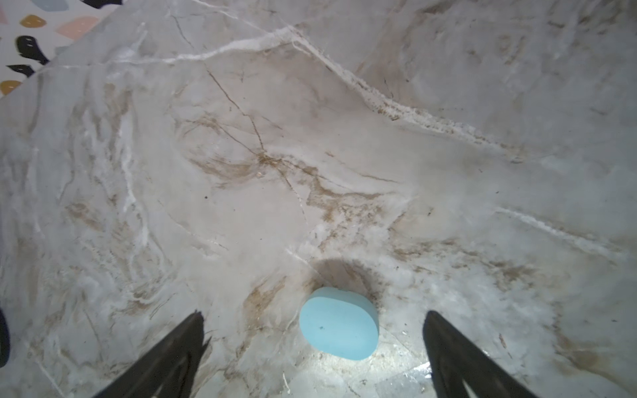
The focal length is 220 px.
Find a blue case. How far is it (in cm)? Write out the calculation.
Position in the image: (339, 324)
Endpoints: (300, 313), (379, 332)
Apparent size = √((379 − 300)² + (332 − 313)²) = 81 px
Real size ≈ 5.9 cm
Distance = focal length × real size / apparent size = 220 × 5.9 / 81 = 16.0 cm
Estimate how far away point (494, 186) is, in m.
0.15
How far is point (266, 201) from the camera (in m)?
0.20
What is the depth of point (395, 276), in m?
0.17
